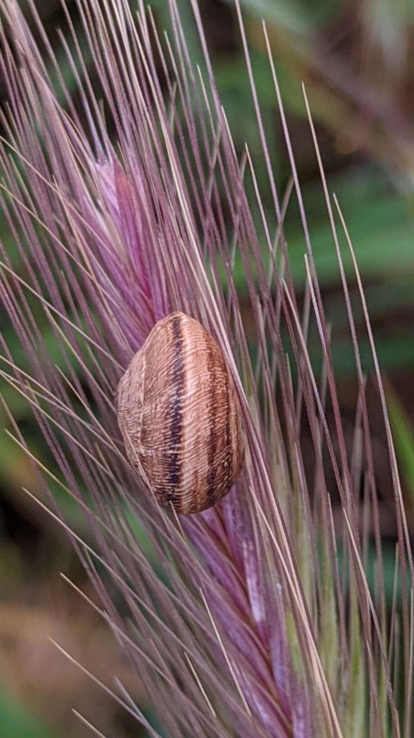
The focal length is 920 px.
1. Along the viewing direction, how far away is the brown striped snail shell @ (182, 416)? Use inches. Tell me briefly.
Somewhere near 2.6 in.
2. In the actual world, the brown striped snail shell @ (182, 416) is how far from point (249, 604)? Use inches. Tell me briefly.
The distance is about 0.6 in.
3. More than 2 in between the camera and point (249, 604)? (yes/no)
yes
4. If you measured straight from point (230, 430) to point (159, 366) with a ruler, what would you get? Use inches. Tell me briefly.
I get 0.3 in.
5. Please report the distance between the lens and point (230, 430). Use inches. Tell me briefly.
Roughly 2.5 in from the viewpoint.
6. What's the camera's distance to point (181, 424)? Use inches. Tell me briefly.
Around 2.6 in.
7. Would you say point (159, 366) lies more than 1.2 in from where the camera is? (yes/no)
yes
